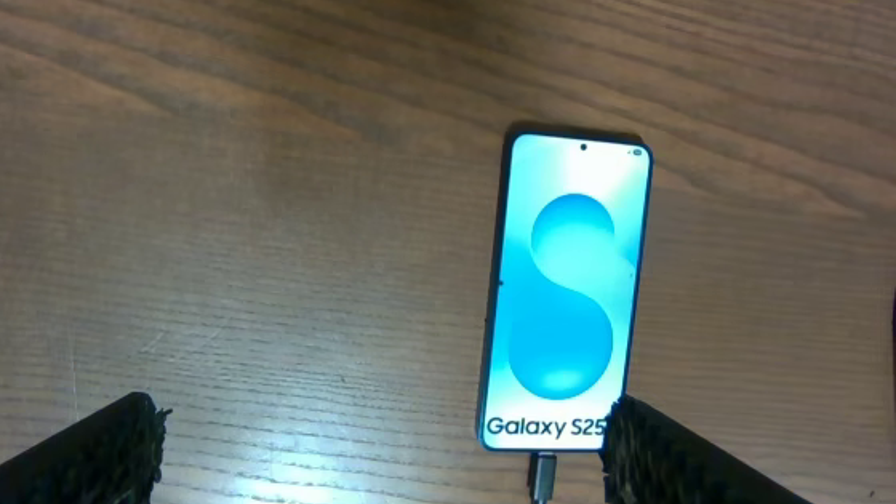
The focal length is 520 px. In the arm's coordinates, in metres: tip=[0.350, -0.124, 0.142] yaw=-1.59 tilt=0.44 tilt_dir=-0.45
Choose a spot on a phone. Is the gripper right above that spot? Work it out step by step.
Phone: at (578, 170)
Spot straight below the gripper: (322, 292)
Error right in the picture ≈ 0.122 m
Error up in the picture ≈ 0.058 m
Picture right, in the arm's axes = (cos(yaw), sin(yaw)) = (cos(-1.59), sin(-1.59)) = (-0.019, -1.000)
Picture up, in the arm's axes = (-sin(yaw), cos(yaw)) = (1.000, -0.019)
Move = error right × picture right + error up × picture up = 0.122 × (-0.019, -1.000) + 0.058 × (1.000, -0.019) = (0.056, -0.123) m
Goal = tip + move = (0.350, -0.124) + (0.056, -0.123) = (0.406, -0.247) m
Distance to move = √(0.056² + (-0.123)²) = 0.135 m
Lined up (within 0.02 m)? 0.135 ≥ 0.02, so no
